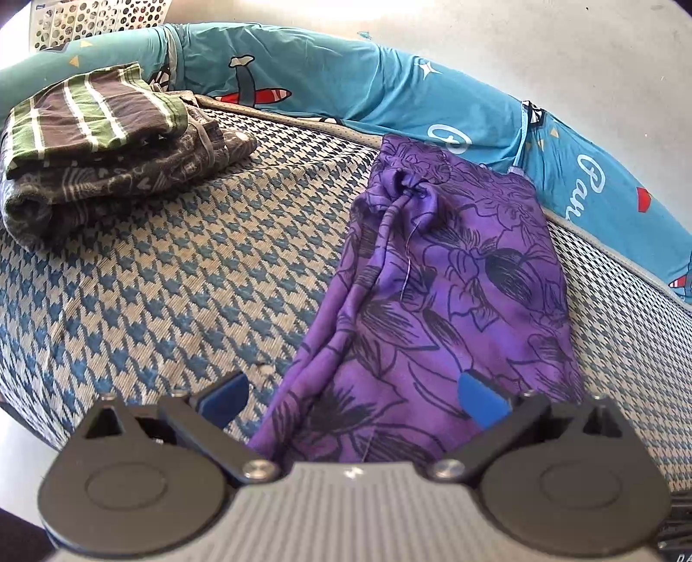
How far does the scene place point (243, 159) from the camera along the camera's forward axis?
0.35 m

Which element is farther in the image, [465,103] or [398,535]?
[465,103]

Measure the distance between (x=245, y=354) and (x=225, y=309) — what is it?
0.04 m

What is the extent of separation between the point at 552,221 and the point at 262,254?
49.9cm

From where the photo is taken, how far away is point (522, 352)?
228 mm

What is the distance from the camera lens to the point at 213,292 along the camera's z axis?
0.21 meters

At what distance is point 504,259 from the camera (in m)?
0.28

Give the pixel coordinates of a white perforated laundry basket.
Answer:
(100,17)

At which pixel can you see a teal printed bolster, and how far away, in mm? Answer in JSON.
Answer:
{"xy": [346, 87], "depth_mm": 467}

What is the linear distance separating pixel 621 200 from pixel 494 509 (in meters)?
0.72

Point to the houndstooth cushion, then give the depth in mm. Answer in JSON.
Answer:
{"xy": [181, 294], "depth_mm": 201}

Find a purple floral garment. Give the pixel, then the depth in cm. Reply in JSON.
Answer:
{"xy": [450, 294], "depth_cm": 24.8}

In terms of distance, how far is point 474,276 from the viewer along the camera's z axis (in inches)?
11.15

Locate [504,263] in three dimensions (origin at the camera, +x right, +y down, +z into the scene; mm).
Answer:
(144, -33, 284)

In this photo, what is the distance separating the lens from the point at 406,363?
197mm

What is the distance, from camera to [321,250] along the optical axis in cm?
27.8

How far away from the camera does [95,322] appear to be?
16.3cm

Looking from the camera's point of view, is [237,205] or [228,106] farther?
[228,106]

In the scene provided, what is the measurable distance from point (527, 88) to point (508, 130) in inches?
5.56

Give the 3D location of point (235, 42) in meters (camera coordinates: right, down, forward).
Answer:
(-0.219, -0.477, 0.429)
